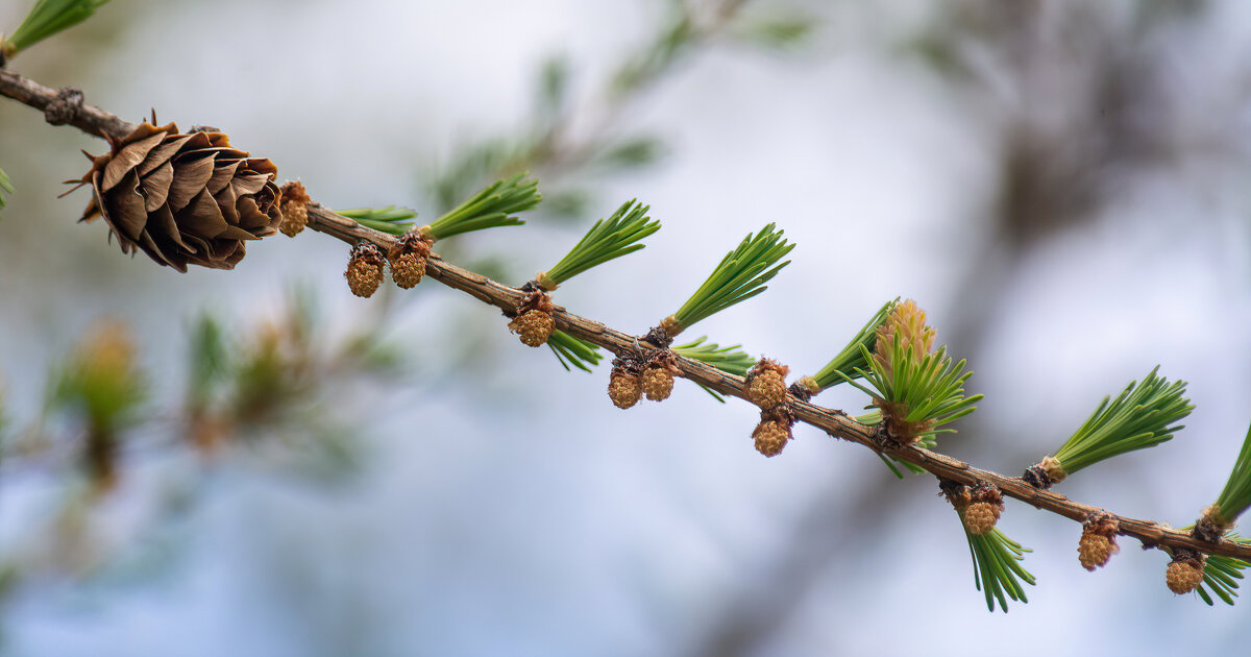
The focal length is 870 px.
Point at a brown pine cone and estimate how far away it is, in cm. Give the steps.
Position in the image: (182, 195)
Edges: (80, 180), (280, 213)
Size in the image = √((280 - 80)² + (213 - 180)²) = 203 px
Physical size ≈ 2.8 cm
Distance = focal length · physical size / size in the image = 870 · 2.8 / 203 = 12.0 cm
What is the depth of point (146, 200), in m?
0.119
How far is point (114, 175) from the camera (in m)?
0.119
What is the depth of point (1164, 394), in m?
0.128
